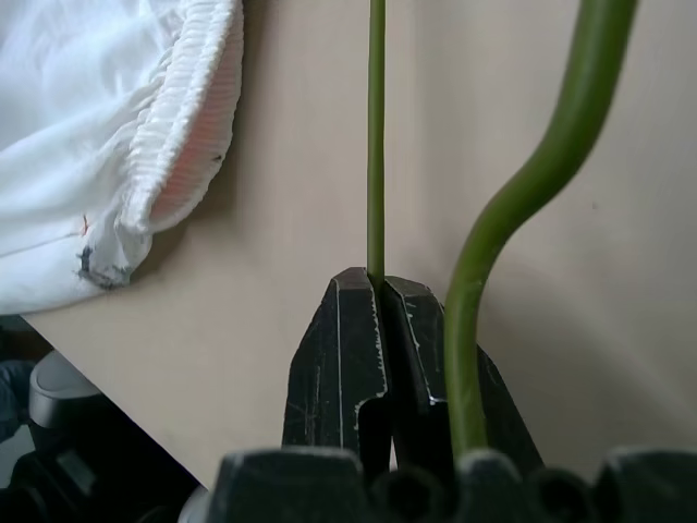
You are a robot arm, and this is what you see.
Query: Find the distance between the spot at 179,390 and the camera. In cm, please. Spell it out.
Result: Seventeen centimetres
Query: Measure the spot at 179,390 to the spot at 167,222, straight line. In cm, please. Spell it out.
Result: Seven centimetres
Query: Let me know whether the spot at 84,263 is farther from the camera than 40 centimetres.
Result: Nope
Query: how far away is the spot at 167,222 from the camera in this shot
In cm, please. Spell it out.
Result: Sixteen centimetres
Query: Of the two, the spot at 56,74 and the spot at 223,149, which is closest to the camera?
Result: The spot at 223,149
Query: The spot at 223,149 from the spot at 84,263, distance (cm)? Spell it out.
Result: Eight centimetres
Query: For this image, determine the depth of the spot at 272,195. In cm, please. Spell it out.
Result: Fifteen centimetres
